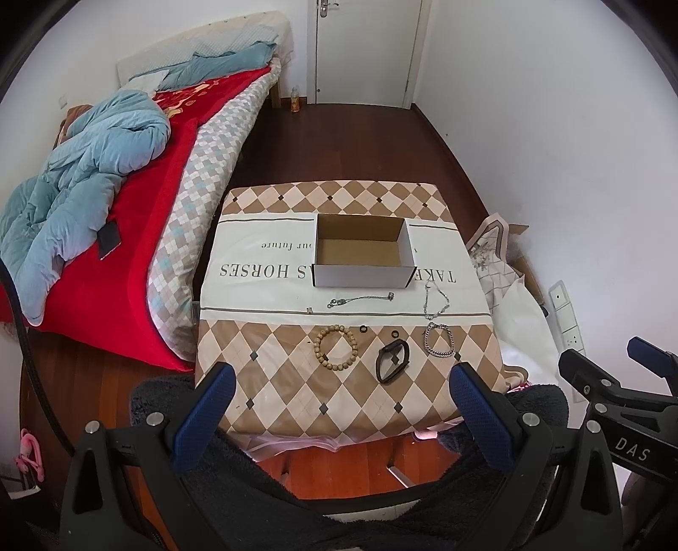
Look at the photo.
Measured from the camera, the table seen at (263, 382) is 39cm away.
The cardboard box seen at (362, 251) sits 53cm from the camera.
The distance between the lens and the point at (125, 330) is 45cm.
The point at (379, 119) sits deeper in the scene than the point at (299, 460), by 108cm.
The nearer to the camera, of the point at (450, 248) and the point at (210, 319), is the point at (210, 319).
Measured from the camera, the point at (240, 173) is 132cm away.
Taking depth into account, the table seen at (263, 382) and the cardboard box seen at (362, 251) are 32cm apart.
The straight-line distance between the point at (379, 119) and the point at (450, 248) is 174cm.
